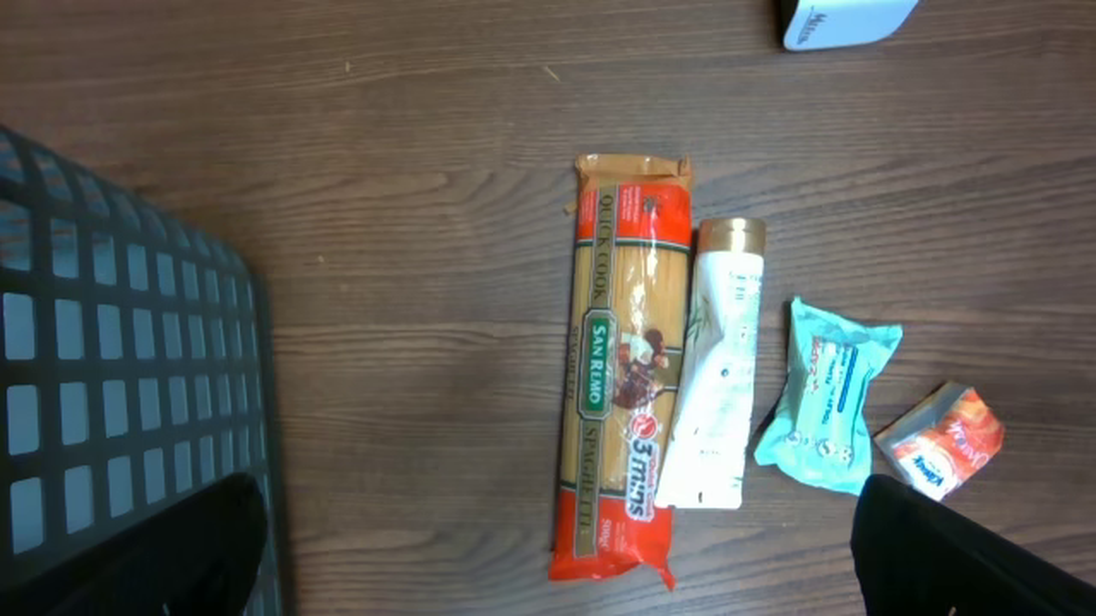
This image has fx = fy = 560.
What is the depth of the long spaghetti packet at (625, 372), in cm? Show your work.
Real size ≈ 30.9 cm
Edge pixels: (612, 575), (640, 157)
Size in pixels = √((640 - 612)² + (575 - 157)²) = 419 px
Distance from the camera = focal length · real size / size in pixels = 560 · 30.9 / 419 = 41.3 cm
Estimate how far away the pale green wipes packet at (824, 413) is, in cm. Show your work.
Real size ≈ 12.5 cm
Edge pixels: (807, 483), (847, 320)
Size in pixels = √((847 - 807)² + (483 - 320)²) = 168 px
Distance from the camera = focal length · real size / size in pixels = 560 · 12.5 / 168 = 41.7 cm
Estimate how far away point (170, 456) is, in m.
0.305
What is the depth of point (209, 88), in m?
0.475
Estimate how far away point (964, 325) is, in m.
0.424
